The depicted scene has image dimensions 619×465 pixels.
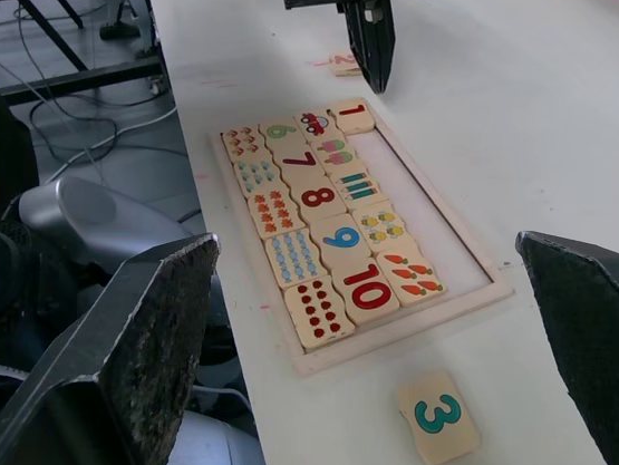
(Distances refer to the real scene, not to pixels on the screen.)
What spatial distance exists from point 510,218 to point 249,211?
0.166 meters

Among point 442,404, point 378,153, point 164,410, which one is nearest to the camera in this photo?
point 164,410

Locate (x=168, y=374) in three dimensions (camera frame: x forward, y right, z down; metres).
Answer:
(0.075, -0.024, 0.024)

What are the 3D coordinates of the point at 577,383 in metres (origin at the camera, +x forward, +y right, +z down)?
(0.080, 0.051, 0.028)

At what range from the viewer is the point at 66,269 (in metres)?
0.391

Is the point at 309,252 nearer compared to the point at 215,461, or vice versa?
the point at 309,252

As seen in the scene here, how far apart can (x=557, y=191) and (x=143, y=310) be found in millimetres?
295

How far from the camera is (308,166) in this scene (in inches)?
11.75

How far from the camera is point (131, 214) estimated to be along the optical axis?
0.471 meters

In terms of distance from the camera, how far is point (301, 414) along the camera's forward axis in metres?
0.199

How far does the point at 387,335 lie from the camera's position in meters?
0.221

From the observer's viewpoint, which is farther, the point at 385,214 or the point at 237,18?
the point at 237,18

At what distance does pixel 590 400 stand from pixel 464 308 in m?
0.159

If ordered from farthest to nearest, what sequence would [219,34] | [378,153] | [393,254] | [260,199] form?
1. [219,34]
2. [378,153]
3. [260,199]
4. [393,254]

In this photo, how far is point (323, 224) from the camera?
0.870 ft

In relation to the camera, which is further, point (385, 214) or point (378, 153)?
point (378, 153)

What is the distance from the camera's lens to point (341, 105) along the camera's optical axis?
343 millimetres

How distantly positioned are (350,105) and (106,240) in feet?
0.911

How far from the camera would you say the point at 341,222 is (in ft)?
0.872

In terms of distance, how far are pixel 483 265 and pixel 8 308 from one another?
313 mm

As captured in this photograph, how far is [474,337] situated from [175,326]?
0.600 ft

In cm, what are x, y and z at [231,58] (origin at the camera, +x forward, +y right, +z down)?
(40.0, -7.2, -16.1)

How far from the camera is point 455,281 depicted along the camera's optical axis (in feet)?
0.794
